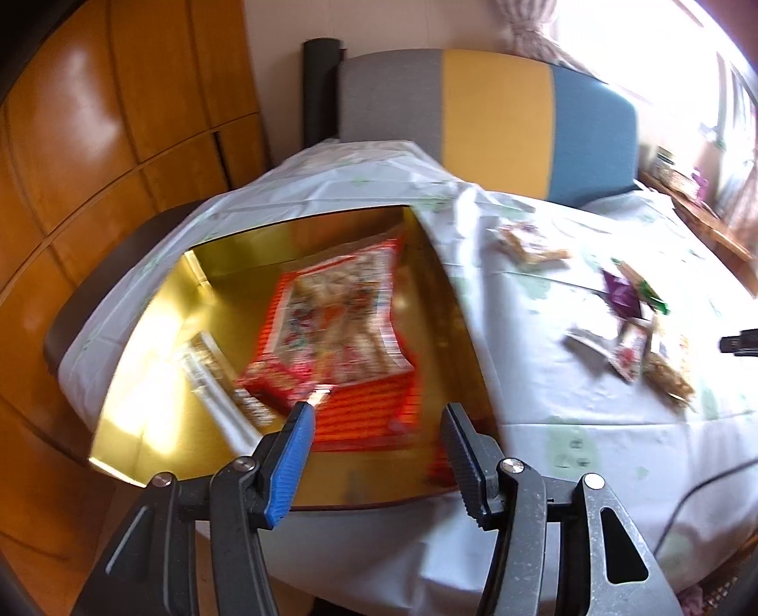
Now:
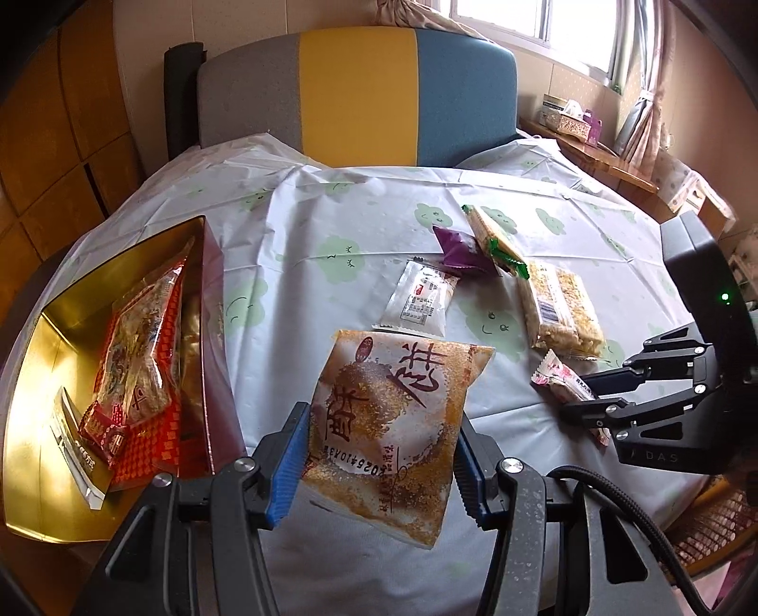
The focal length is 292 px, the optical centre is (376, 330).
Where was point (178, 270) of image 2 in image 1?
[390, 249]
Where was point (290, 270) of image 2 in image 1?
[487, 278]
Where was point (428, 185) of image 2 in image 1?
[583, 228]
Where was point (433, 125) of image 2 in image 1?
[564, 164]
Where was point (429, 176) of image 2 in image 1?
[580, 218]
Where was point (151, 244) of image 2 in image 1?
[348, 217]
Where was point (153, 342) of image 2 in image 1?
[377, 308]
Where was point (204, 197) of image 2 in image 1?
[373, 188]
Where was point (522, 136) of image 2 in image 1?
[639, 188]
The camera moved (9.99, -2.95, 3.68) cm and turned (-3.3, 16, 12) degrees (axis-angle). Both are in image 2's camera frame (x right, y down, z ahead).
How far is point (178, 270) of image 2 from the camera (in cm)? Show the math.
Same point in image 1: (390, 249)
Lens distortion: too large to triangulate
Estimated depth: about 21.0 cm
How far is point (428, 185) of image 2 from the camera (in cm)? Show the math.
Same point in image 1: (583, 228)
Lens distortion: too large to triangulate
Estimated depth: about 37.3 cm
